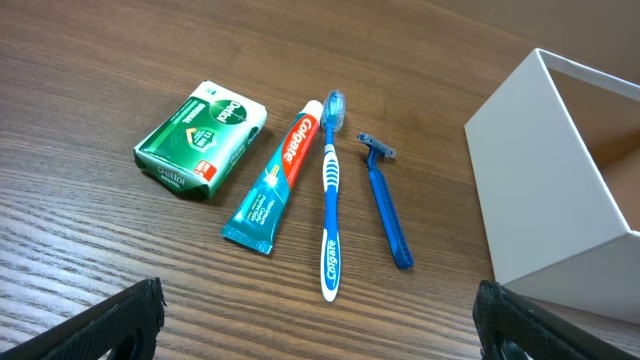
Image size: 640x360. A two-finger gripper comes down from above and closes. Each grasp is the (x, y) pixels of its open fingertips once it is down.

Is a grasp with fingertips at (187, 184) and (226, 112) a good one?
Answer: No

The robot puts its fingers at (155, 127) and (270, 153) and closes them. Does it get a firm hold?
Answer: Yes

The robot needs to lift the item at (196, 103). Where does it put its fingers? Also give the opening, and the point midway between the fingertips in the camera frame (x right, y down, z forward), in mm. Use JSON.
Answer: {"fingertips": [[158, 123], [251, 177]], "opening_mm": 83, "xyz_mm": [-88, -23, 243]}

